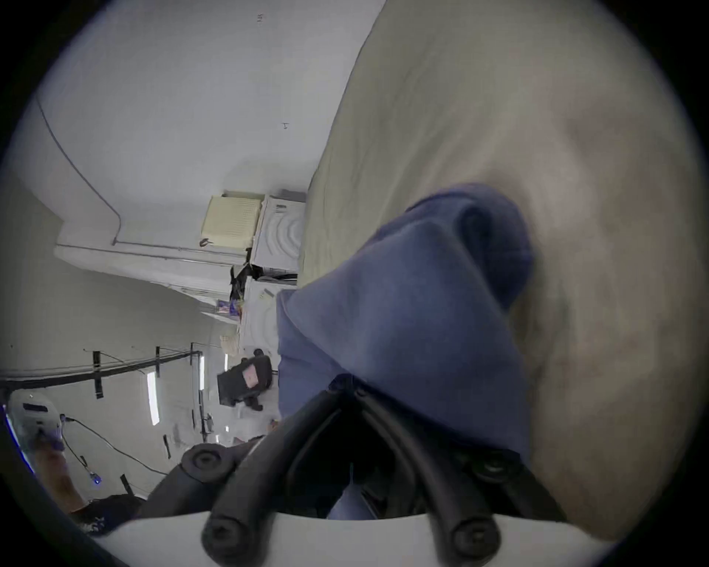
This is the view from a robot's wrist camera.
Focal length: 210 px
[request] Estimate the true distance between pixel (213, 209) and pixel (261, 259).
[reply] 0.69 meters
[request] Give the 3D distance separating pixel (223, 249) and pixel (223, 287).
[reply] 0.45 meters
[request] How far into the scene is pixel (187, 302), counting from the camera?
[reply] 3.86 meters
[request] How far is pixel (223, 249) from me, looking through this camera?
[reply] 2.04 meters
[request] How far does pixel (253, 286) sit from pixel (187, 302)?
[reply] 4.17 meters
[request] I want to know how far pixel (261, 259) is from the camera.
[reply] 1.30 meters
[request] Camera-to-pixel (184, 220) range?
[reply] 1.80 meters
